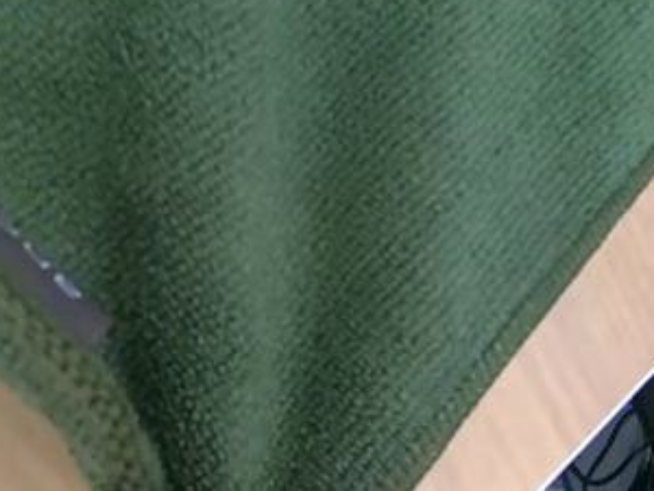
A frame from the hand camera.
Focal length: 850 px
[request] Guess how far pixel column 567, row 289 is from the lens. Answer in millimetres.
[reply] 196
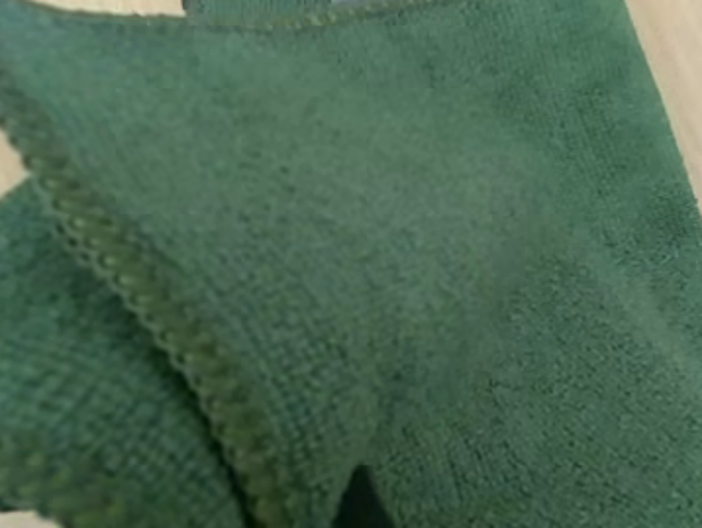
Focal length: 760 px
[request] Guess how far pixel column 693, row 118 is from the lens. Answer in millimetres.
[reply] 237
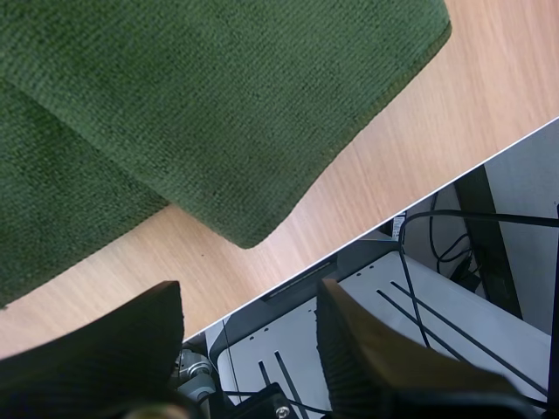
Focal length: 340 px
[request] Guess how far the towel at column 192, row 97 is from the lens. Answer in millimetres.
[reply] 125
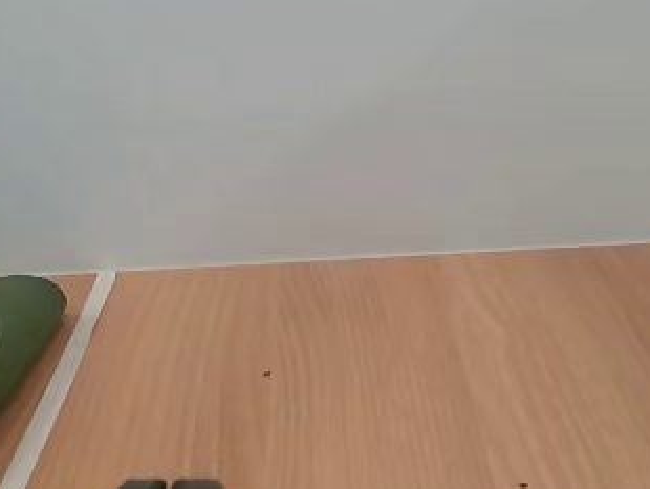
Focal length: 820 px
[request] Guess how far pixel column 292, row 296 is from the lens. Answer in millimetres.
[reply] 456
